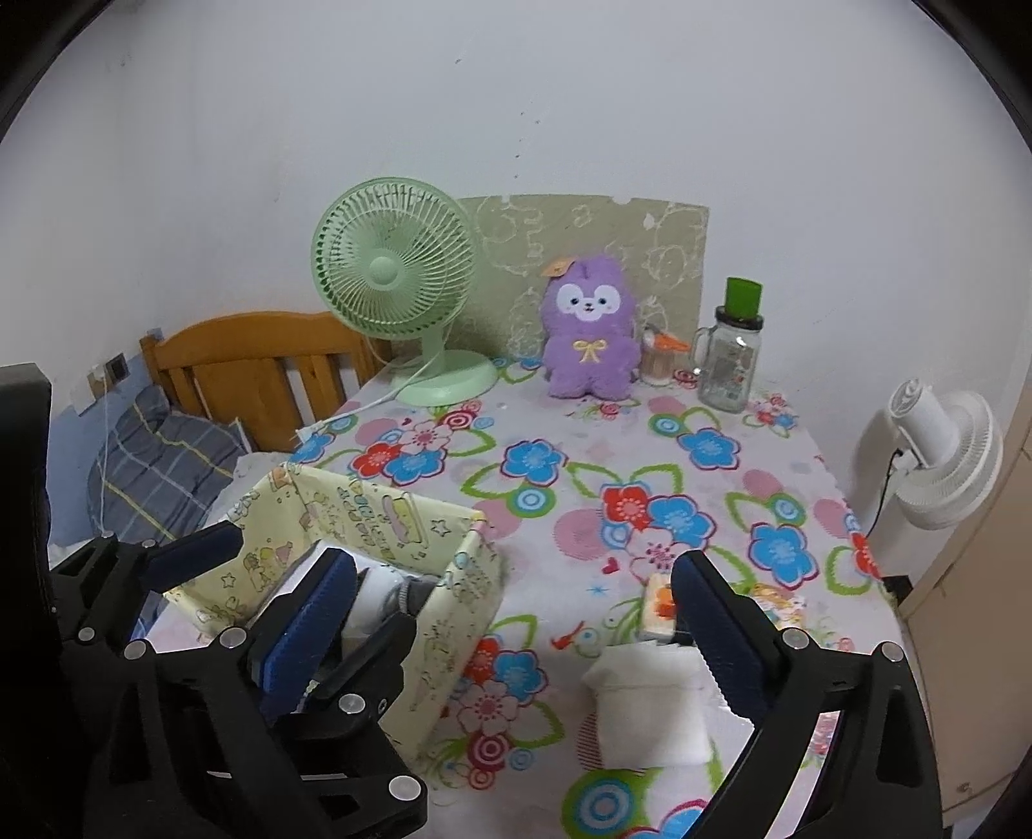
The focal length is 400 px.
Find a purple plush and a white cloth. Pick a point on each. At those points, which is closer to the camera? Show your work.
Purple plush: at (593, 350), depth ≈ 52.9 cm
White cloth: at (650, 688), depth ≈ 20.9 cm
Compare the depths: 20.9 < 52.9
Answer: white cloth
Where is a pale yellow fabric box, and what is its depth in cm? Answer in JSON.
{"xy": [295, 508], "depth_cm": 31.1}
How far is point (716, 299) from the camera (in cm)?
56.6
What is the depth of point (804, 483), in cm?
38.1
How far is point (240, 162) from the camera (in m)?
0.54
